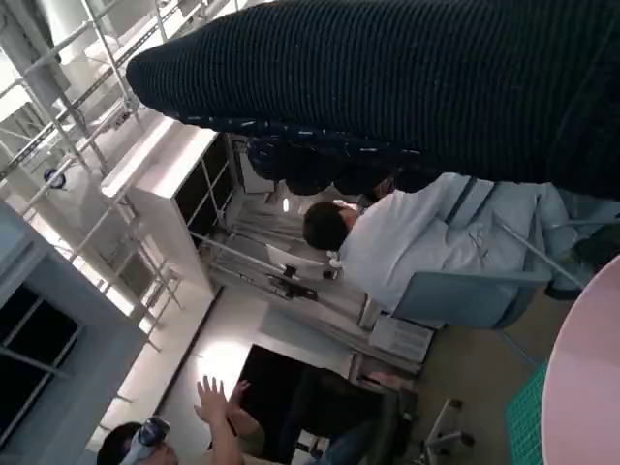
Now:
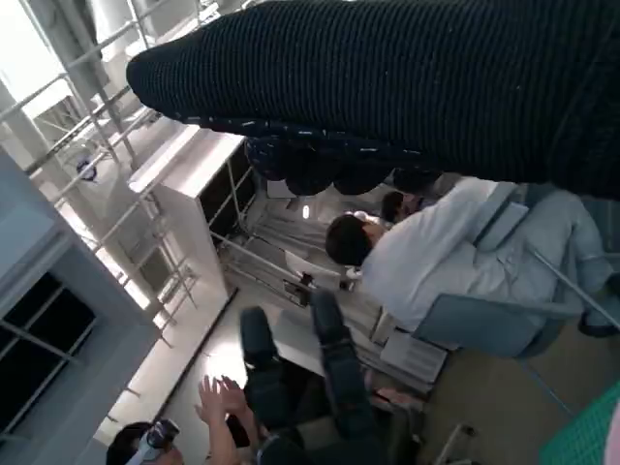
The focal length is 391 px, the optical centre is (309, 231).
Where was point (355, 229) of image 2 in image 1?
[332, 214]
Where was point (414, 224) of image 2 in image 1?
[387, 205]
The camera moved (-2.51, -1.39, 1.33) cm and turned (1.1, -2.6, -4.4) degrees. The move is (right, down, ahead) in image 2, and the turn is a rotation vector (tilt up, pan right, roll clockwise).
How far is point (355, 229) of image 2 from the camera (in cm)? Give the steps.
Match in image 1: (332, 214)
Lens distortion: small
Without the rotation = (332, 214) rotated by (-1.1, 2.6, 4.4) degrees = (351, 224)
Disparity in y = 224 - 229 = -5 px, too small to triangulate
Depth ~ 144.6 cm
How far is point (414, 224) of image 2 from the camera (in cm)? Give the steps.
Match in image 1: (387, 205)
Lens distortion: small
Without the rotation = (387, 205) rotated by (-1.1, 2.6, 4.4) degrees = (407, 219)
Disparity in x = 407 - 414 = -7 px, too small to triangulate
Depth ~ 134.8 cm
